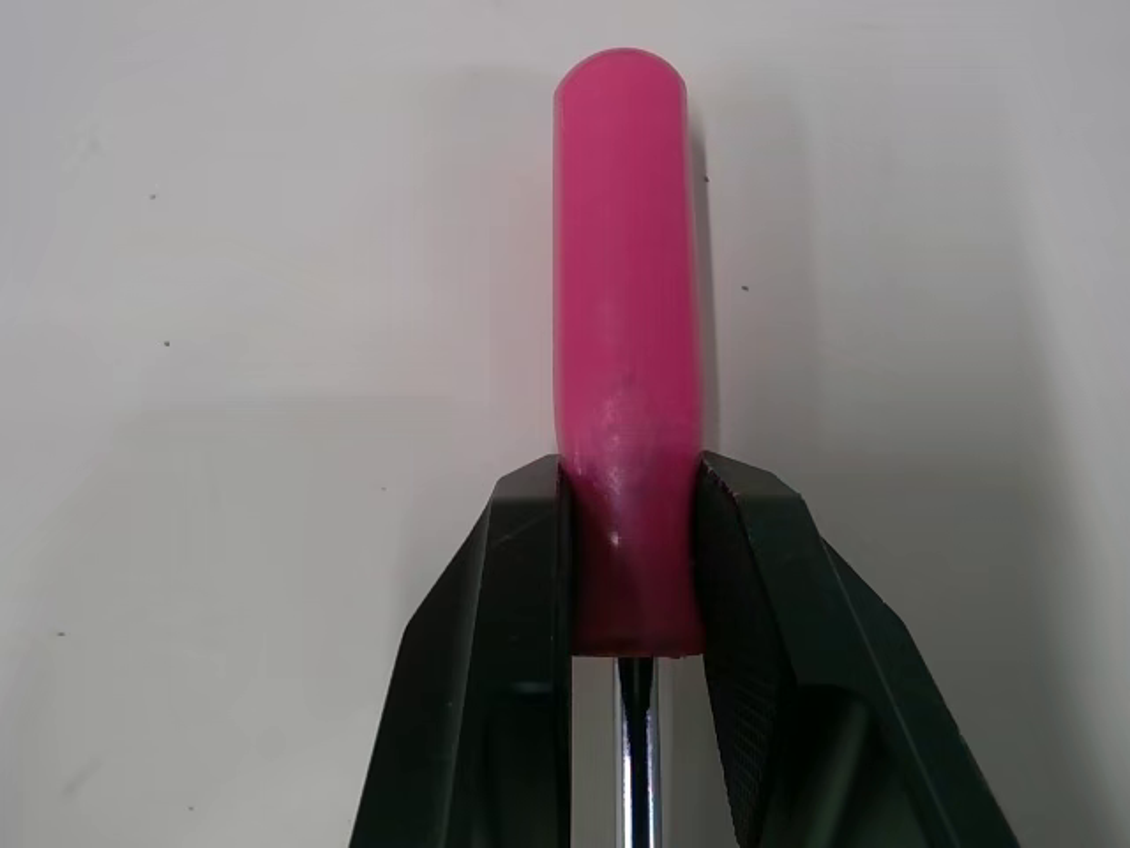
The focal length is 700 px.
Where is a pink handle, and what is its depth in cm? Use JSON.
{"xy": [625, 345], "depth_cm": 9.2}
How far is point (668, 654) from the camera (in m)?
0.08
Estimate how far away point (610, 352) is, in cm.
9.2
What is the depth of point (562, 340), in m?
0.10
